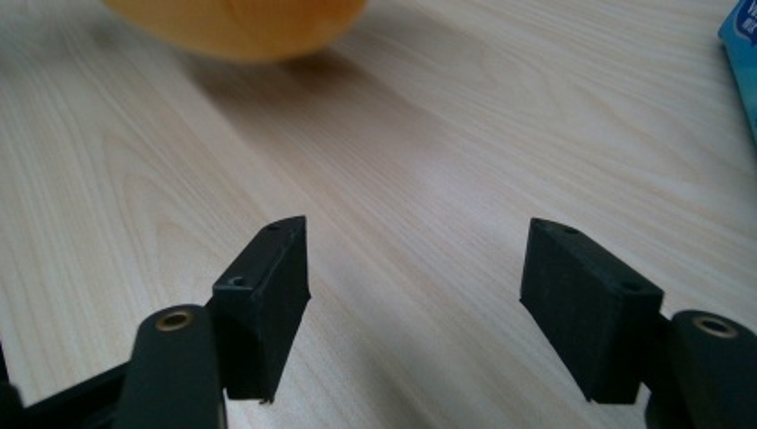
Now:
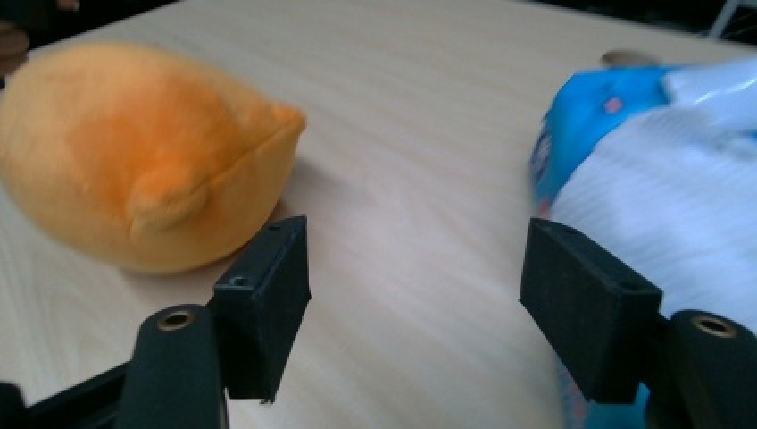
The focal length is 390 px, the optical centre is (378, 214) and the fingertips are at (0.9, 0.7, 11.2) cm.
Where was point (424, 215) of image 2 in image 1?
[566, 97]
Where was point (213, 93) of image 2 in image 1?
out of view
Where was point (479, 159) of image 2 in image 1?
[638, 33]
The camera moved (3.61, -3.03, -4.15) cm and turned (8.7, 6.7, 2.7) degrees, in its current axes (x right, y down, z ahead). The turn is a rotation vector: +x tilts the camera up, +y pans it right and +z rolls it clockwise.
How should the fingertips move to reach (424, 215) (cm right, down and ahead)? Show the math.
Match in image 1: (566, 97)
Lens distortion: small
Without the rotation = (566, 97) rotated by (-8.7, -6.7, -2.7) degrees = (504, 156)
Shift in x = 504 − 424 = 80 px
Pixels from centre = 504 − 378 = 126 px
Depth = (focal length × move right − pixels from centre × move ahead) ÷ shift = (390 × 3.61 − 126 × (-4.15)) ÷ 80 = (1407.9 − (-522.9)) ÷ 80 = 1930.8 ÷ 80 = 24.1 cm
Right of the camera = (x − centre x) × depth ÷ focal length = (424 − 378) × 24.1 ÷ 390 = 2.8 cm
Down from the camera = (y − centre y) × depth ÷ focal length = (215 − 214) × 24.1 ÷ 390 = 0.1 cm
From the fingertips = (right, down, depth) − fingertips = (2.8, 0.1, 24.1) − (0.9, 0.7, 11.2) = (1.9, -0.6, 12.9) cm
Would the fingertips close on that exact spot? no
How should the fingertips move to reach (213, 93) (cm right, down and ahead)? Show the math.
Match in image 1: out of view, so can't triangulate
Depth by eye ≈ 17.8 cm
Right of the camera = (x − centre x) × depth ÷ focal length = (213 − 378) × 17.8 ÷ 390 = -7.5 cm
Down from the camera = (y − centre y) × depth ÷ focal length = (93 − 214) × 17.8 ÷ 390 = -5.5 cm
From the fingertips = (right, down, depth) − fingertips = (-7.5, -5.5, 17.8) − (0.9, 0.7, 11.2) = (-8.4, -6.2, 6.6) cm
Would the fingertips close on that exact spot? no
